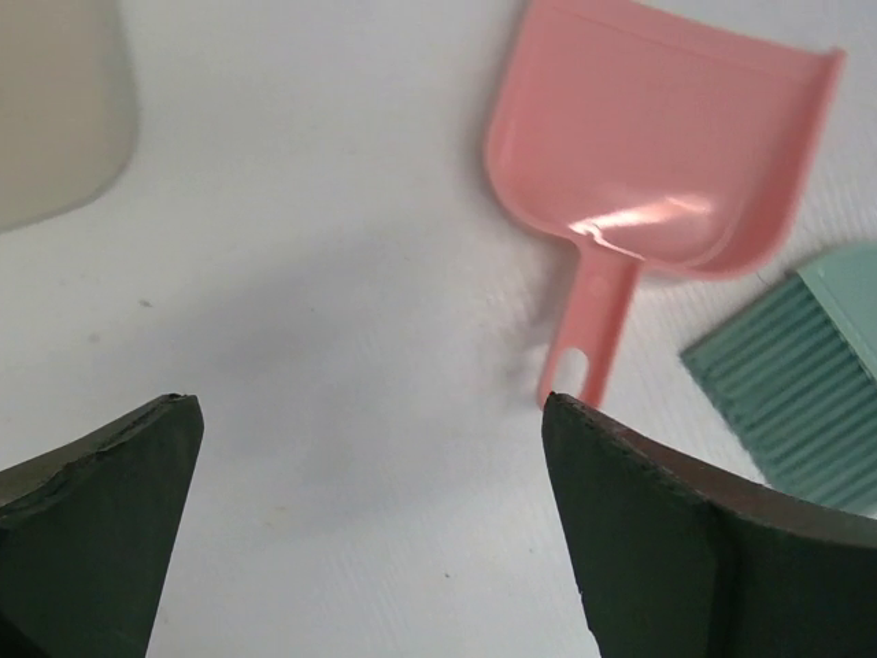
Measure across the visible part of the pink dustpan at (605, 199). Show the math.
True size ≈ 14.2 cm
Endpoints: (487, 163), (773, 251)
Size in pixels = √((773 - 487)² + (251 - 163)²) = 299 px
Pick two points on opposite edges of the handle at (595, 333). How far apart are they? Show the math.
True size ≈ 2.9 cm
Endpoints: (559, 323), (619, 341)
Size in pixels = √((619 - 559)² + (341 - 323)²) = 63 px
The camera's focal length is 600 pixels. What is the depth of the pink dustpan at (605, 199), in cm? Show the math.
Distance = focal length · true size / size in pixels = 600 · 14.2 / 299 = 28.5 cm
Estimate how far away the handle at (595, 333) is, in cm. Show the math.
Distance = focal length · true size / size in pixels = 600 · 2.9 / 63 = 27.6 cm
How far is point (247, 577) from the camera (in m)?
0.320
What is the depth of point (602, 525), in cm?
10.8
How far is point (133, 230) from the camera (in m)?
0.320
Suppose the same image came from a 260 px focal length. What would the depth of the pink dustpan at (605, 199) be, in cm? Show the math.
Distance = focal length · true size / size in pixels = 260 · 14.2 / 299 = 12.3 cm
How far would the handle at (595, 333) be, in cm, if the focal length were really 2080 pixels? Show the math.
Distance = focal length · true size / size in pixels = 2080 · 2.9 / 63 = 95.7 cm
